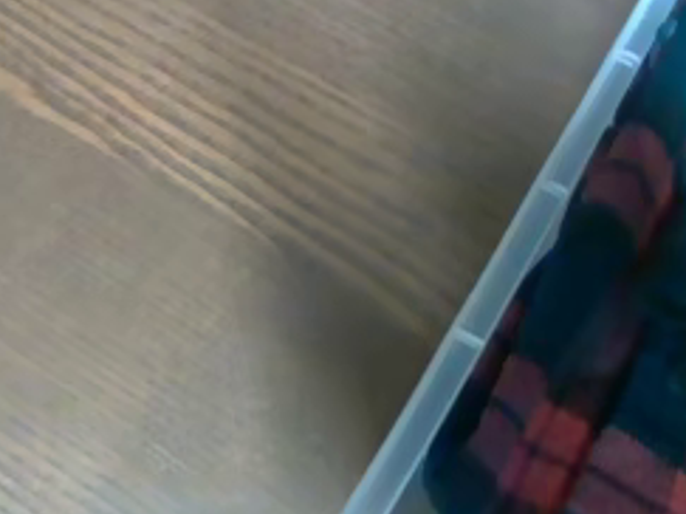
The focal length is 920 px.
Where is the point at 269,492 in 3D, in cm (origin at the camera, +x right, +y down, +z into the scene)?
(-2.8, 8.9, 34.5)

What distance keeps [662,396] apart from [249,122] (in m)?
0.218

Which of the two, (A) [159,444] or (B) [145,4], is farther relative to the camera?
(B) [145,4]

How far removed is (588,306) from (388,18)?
225 mm

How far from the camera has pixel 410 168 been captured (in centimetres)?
39.9

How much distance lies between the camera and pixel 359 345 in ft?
1.210

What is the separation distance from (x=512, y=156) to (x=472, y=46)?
0.190 ft

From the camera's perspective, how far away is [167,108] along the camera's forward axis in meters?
0.396

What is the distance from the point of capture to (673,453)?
24.5cm

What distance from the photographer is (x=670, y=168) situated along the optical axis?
250mm

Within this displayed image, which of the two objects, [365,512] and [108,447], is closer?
[365,512]

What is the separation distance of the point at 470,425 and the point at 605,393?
4.2 cm

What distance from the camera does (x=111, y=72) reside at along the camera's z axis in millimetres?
400

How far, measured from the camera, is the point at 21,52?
398 mm

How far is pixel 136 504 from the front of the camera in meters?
0.339

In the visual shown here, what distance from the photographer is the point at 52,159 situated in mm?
382

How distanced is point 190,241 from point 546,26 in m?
0.196

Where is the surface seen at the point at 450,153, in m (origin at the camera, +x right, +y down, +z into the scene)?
(0.047, -0.045, 0.404)

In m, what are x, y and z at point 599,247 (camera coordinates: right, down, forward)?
(0.067, -0.003, 0.242)

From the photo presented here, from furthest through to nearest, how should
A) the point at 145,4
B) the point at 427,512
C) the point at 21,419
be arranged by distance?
the point at 145,4 → the point at 21,419 → the point at 427,512

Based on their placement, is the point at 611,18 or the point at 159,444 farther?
the point at 611,18

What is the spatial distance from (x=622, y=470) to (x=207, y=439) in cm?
16.6

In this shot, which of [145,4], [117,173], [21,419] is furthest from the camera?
[145,4]
